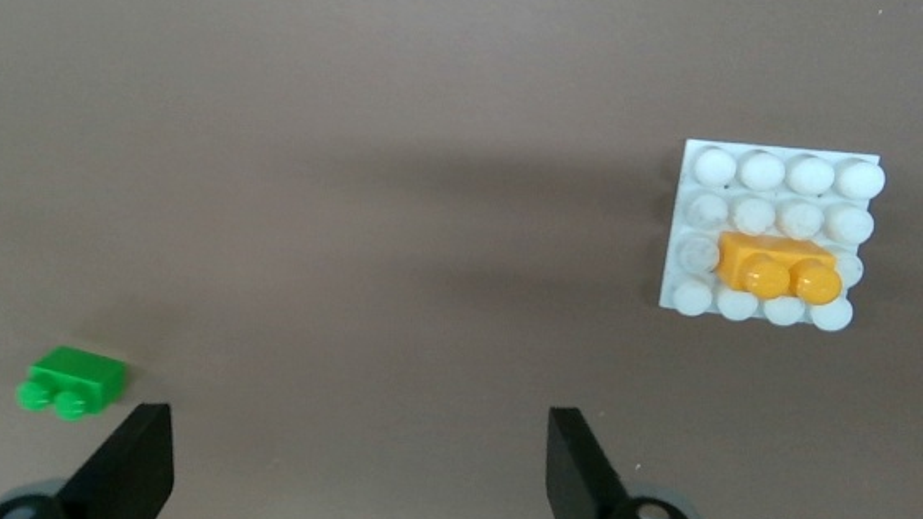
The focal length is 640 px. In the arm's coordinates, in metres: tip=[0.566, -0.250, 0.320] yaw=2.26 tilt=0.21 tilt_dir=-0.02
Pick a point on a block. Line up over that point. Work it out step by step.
Block: at (776, 271)
Going straight down, the gripper lands at: (446, 158)
Gap right in the picture ≈ 0.216 m
Gap up in the picture ≈ -0.062 m
Picture right, in the arm's axes = (cos(yaw), sin(yaw)) = (cos(2.26), sin(2.26)) = (-0.636, 0.772)
Picture up, in the arm's axes = (-sin(yaw), cos(yaw)) = (-0.772, -0.636)
Move = gap right · picture right + gap up · picture up = 0.216 · (-0.636, 0.772) + (-0.062) · (-0.772, -0.636) = (-0.090, 0.206) m
New position = tip + move = (0.566, -0.250) + (-0.090, 0.206) = (0.476, -0.044) m
Length of the move = √((-0.090)² + 0.206²) = 0.225 m
Already lined up (within 0.02 m)? 0.225 ≥ 0.02, so no
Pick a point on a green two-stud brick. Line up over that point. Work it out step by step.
Green two-stud brick: at (73, 383)
Going straight down, the gripper lands at: (446, 158)
Gap right in the picture ≈ -0.300 m
Gap up in the picture ≈ -0.179 m
Picture right, in the arm's axes = (cos(yaw), sin(yaw)) = (cos(2.26), sin(2.26)) = (-0.636, 0.772)
Picture up, in the arm's axes = (-sin(yaw), cos(yaw)) = (-0.772, -0.636)
Move = gap right · picture right + gap up · picture up = -0.300 · (-0.636, 0.772) + (-0.179) · (-0.772, -0.636) = (0.329, -0.118) m
New position = tip + move = (0.566, -0.250) + (0.329, -0.118) = (0.895, -0.368) m
Length of the move = √(0.329² + (-0.118)²) = 0.350 m
Already lined up (within 0.02 m)? 0.350 ≥ 0.02, so no
